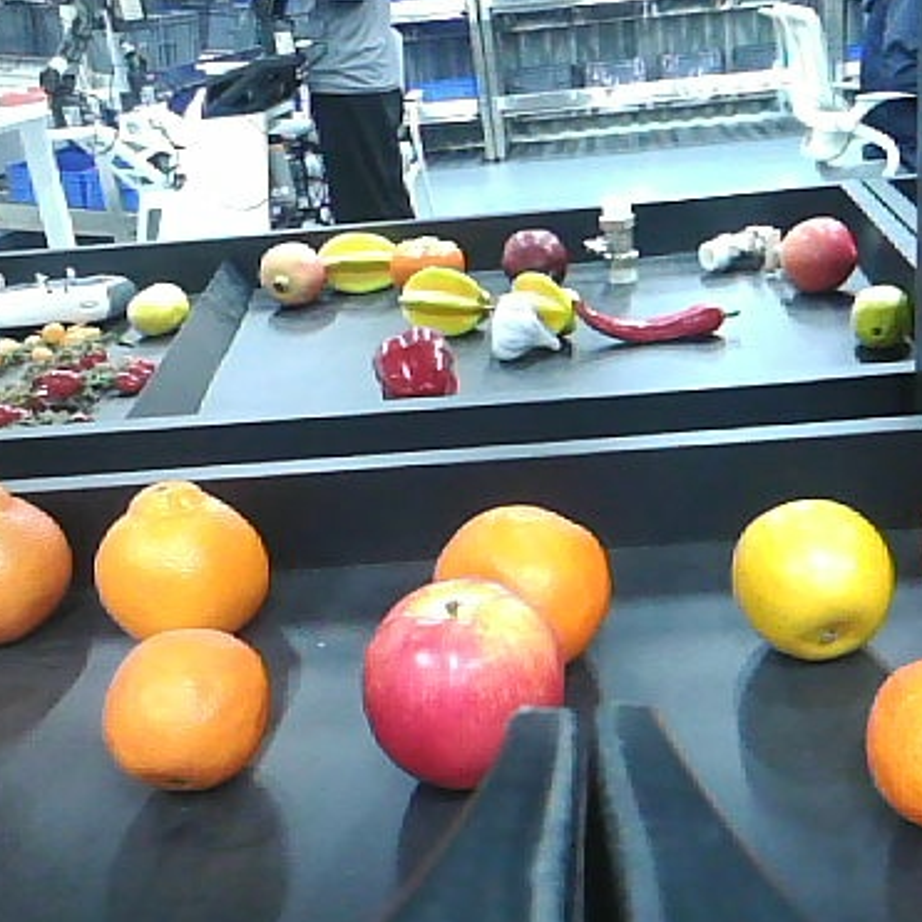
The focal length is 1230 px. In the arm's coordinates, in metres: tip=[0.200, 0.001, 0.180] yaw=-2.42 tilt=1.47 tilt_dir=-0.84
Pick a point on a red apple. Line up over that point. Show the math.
Red apple: pixel (461, 654)
Spot straight below the gripper: below the picture
Offset right in the picture ≈ -0.057 m
Offset up in the picture ≈ 0.365 m
Picture right, in the arm's axes = (cos(yaw), sin(yaw)) = (cos(-2.42), sin(-2.42)) = (-0.751, -0.661)
Picture up, in the arm's axes = (-sin(yaw), cos(yaw)) = (0.661, -0.751)
Move = offset right · picture right + offset up · picture up = -0.057 · (-0.751, -0.661) + 0.365 · (0.661, -0.751) = (0.284, -0.236) m
New position = tip + move = (0.200, 0.001) + (0.284, -0.236) = (0.484, -0.235) m
Length of the move = √(0.284² + (-0.236)²) = 0.369 m
Lined up before moving (within 0.02 m)? 0.369 ≥ 0.02, so no
